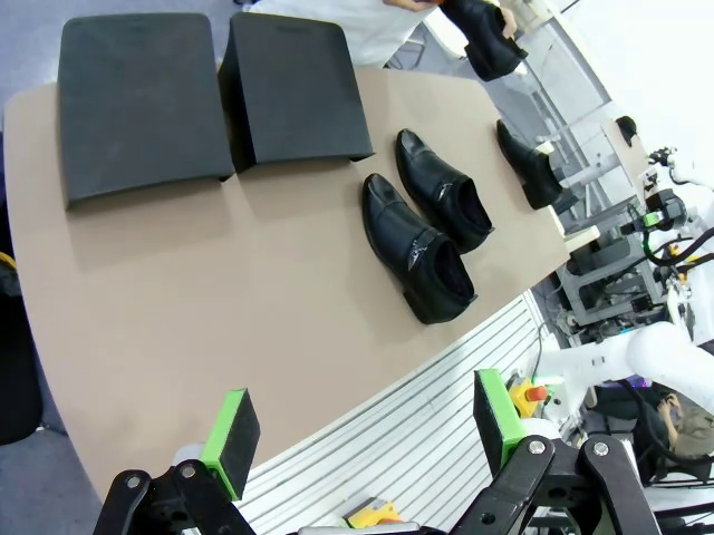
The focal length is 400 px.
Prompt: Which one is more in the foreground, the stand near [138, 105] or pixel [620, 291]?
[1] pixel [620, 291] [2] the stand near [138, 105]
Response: [2]

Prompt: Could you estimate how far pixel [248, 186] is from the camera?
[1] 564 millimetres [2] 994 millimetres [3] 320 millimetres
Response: [1]

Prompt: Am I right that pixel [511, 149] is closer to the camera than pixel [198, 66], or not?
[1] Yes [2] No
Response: [2]

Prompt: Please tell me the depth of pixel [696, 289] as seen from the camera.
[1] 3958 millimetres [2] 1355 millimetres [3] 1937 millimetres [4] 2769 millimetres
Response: [3]

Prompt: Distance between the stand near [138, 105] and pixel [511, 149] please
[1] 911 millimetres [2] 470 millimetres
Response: [1]

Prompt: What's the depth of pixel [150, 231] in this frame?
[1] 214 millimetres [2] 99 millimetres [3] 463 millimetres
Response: [3]

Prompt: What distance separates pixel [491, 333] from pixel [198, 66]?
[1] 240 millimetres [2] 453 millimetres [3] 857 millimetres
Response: [3]

